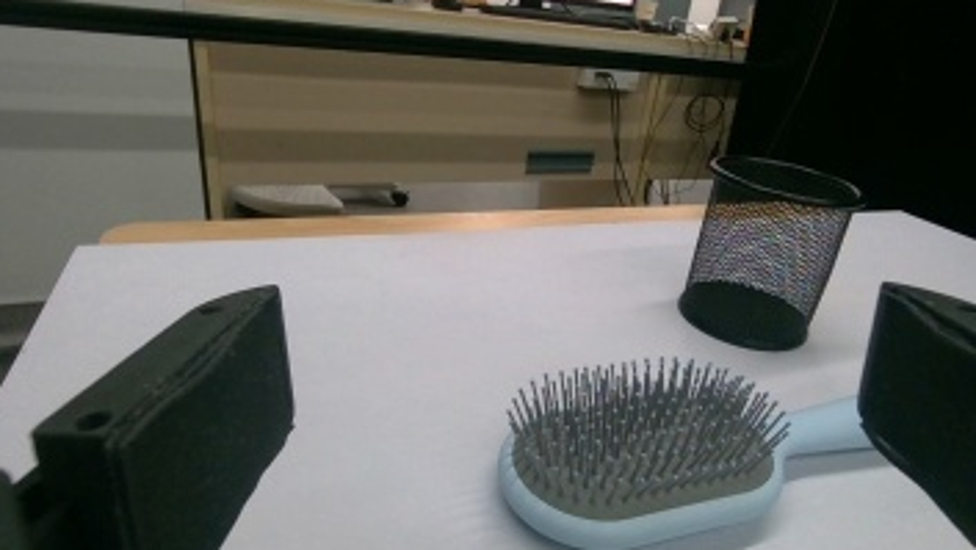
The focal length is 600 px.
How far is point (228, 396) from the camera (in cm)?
7.2
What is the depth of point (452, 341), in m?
0.331
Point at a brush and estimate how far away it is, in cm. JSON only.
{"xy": [645, 451], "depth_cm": 22.2}
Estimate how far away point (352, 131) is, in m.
1.434
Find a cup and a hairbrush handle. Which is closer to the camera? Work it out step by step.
Cup: pixel (778, 211), depth ~ 32.7 cm
Hairbrush handle: pixel (828, 424), depth ~ 27.9 cm
Depths: 27.9 < 32.7
Answer: hairbrush handle
